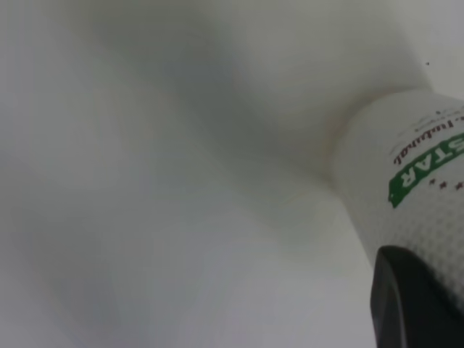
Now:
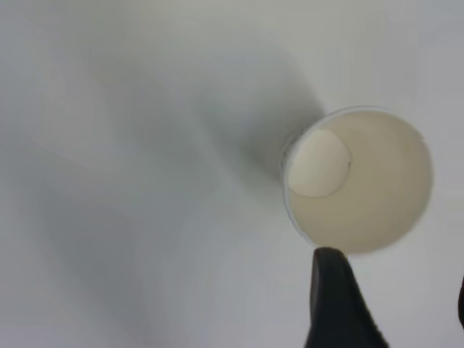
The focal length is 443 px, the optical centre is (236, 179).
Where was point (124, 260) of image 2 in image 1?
[33, 298]
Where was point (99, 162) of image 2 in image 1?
out of view
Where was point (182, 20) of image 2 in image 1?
out of view
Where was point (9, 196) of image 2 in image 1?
out of view
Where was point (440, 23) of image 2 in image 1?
out of view
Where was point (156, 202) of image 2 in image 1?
[83, 203]
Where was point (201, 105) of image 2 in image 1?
[163, 19]
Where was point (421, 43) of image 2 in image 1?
out of view
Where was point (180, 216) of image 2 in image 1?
[130, 226]
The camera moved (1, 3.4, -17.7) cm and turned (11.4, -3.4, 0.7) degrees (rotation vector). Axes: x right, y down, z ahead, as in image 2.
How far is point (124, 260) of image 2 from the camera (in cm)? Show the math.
Match in image 1: (33, 298)
Lens distortion: small
Corrected for the turn = (33, 298) rotated by (-11.4, 3.4, -0.7) degrees = (52, 397)
Parallax in y = 397 - 260 = 137 px
Pixels from centre = 397 - 179 = 218 px
Depth = (focal length * move down - pixels from centre * move ahead) / parallax = (443 * 3.4 - 218 * (-17.7)) / 137 = (1506.2 - (-3858.6)) / 137 = 5364.8 / 137 = 39.2 cm
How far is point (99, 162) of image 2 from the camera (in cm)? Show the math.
Match in image 1: out of view, so can't triangulate
Depth by eye ≈ 37.8 cm
